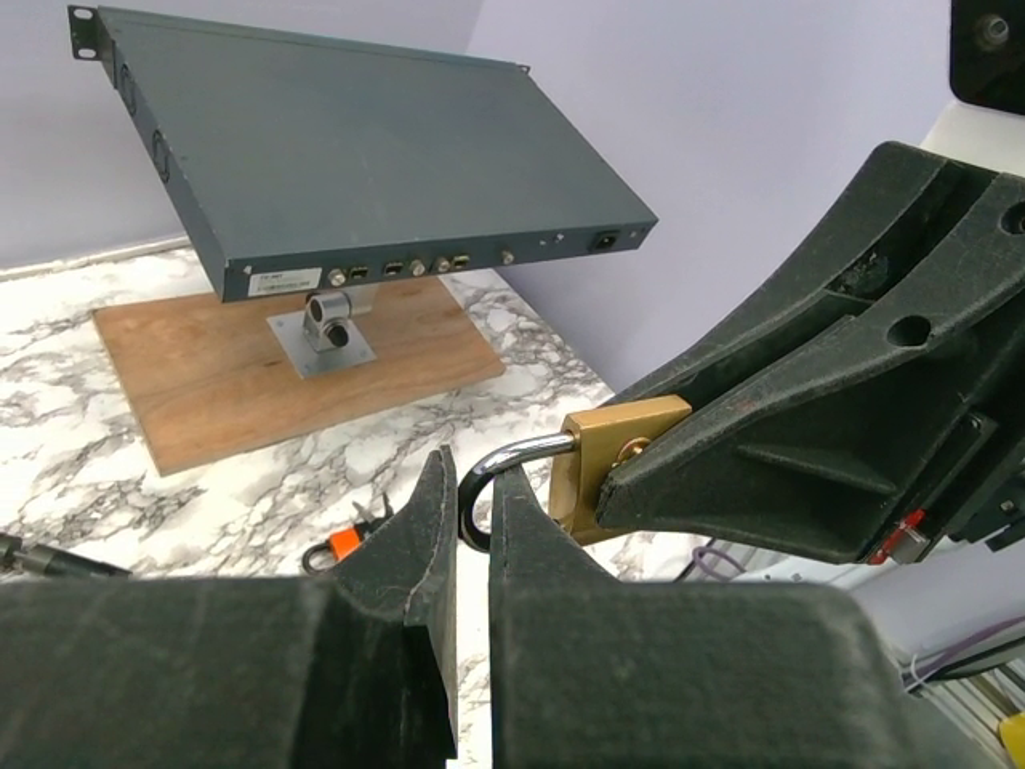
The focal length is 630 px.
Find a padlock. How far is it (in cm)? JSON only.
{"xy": [599, 439], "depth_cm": 13.9}
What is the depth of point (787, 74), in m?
0.688
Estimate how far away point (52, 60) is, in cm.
57.5
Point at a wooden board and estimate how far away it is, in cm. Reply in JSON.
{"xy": [215, 391], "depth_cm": 67.0}
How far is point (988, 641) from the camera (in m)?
0.728
